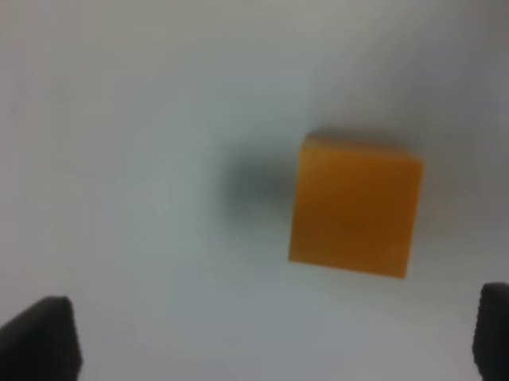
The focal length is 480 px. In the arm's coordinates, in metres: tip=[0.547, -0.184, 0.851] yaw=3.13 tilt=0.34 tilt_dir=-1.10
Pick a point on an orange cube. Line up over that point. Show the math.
Orange cube: at (353, 208)
Going straight down, the gripper lands at: (285, 248)
Gap right in the picture ≈ 0.024 m
Gap up in the picture ≈ 0.020 m
Picture right, in the arm's axes = (cos(yaw), sin(yaw)) = (cos(3.13), sin(3.13)) = (-1.000, 0.012)
Picture up, in the arm's axes = (-sin(yaw), cos(yaw)) = (-0.012, -1.000)
Move = gap right × picture right + gap up × picture up = 0.024 × (-1.000, 0.012) + 0.020 × (-0.012, -1.000) = (-0.024, -0.020) m
New position = tip + move = (0.547, -0.184) + (-0.024, -0.020) = (0.523, -0.204) m
Distance to move = √((-0.024)² + (-0.020)²) = 0.031 m
Lined up to begin with (within 0.02 m)? 0.031 ≥ 0.02, so no
